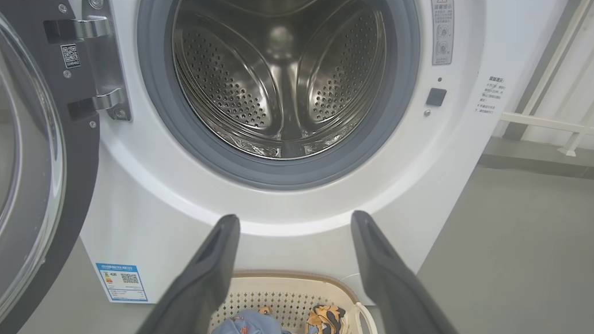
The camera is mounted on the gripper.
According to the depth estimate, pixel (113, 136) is 0.346 metres from the camera.
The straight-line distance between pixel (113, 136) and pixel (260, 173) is 0.187 metres.
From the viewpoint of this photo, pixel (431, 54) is 0.329 metres away.
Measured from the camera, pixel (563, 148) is 1.248 metres away.
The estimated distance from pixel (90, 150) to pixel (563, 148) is 1.722 metres.
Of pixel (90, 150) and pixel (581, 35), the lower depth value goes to pixel (90, 150).
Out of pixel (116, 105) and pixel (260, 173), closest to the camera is pixel (116, 105).
